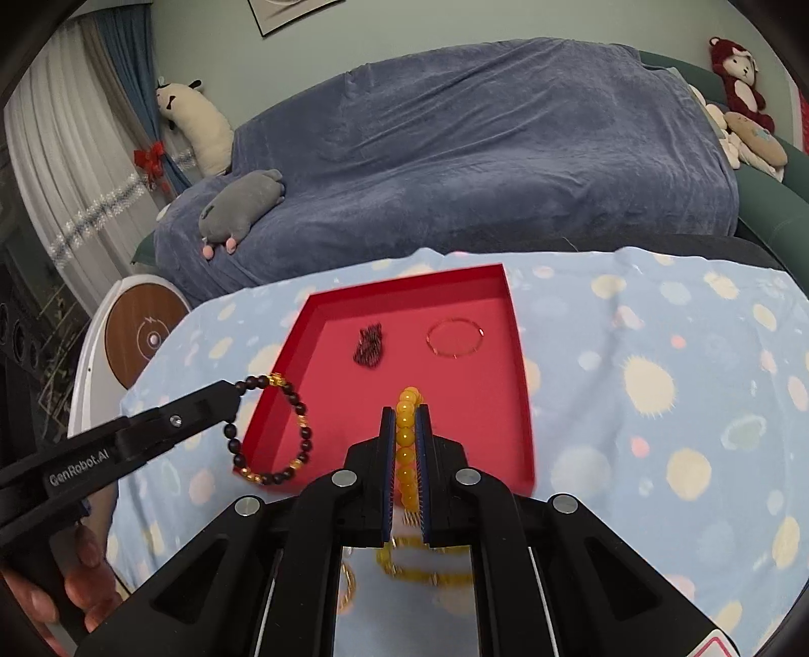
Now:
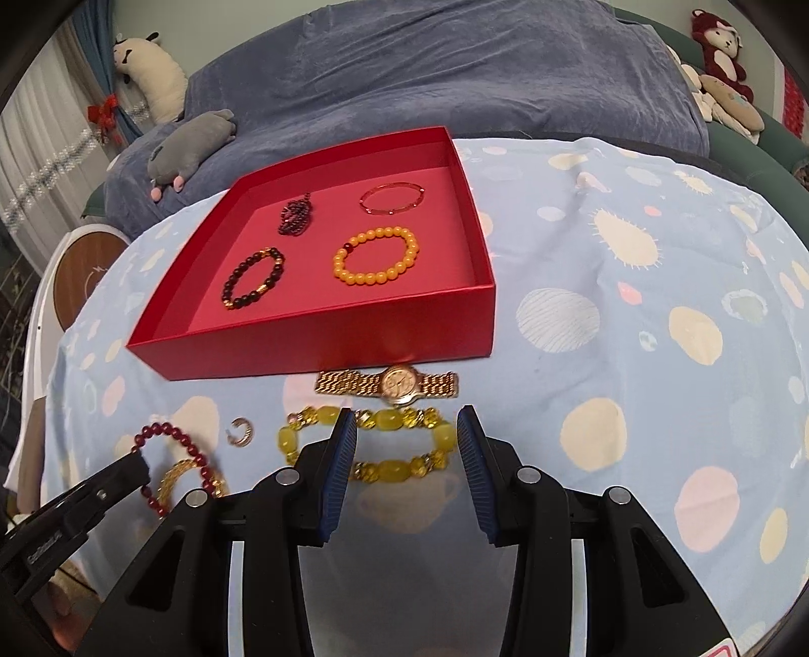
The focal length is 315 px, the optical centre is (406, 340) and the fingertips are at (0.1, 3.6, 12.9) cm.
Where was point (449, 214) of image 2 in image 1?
[503, 363]
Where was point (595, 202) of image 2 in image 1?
[627, 348]
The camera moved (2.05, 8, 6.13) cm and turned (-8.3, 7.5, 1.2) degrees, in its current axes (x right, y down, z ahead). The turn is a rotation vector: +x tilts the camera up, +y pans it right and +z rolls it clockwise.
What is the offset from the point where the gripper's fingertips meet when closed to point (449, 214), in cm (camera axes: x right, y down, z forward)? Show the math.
Same point in image 1: (503, 363)
Lens distortion: too large to triangulate
Depth by eye ~ 23.8 cm
Right of the camera ~ 3.5 cm
Down from the camera ~ -10.2 cm
From the fingertips = (right, down, depth) - fingertips = (3.5, -10.2, 23.8) - (0.1, 3.6, 12.9) = (3.4, -13.8, 10.9) cm
Between the fingers? no
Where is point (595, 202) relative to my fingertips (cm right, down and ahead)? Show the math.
Same point in image 1: (627, 348)
Lens distortion: too large to triangulate
Depth by eye ~ 21.0 cm
Right of the camera ~ 15.8 cm
Down from the camera ~ -11.5 cm
From the fingertips = (right, down, depth) - fingertips = (15.8, -11.5, 21.0) - (0.1, 3.6, 12.9) = (15.7, -15.1, 8.1) cm
Between the fingers? no
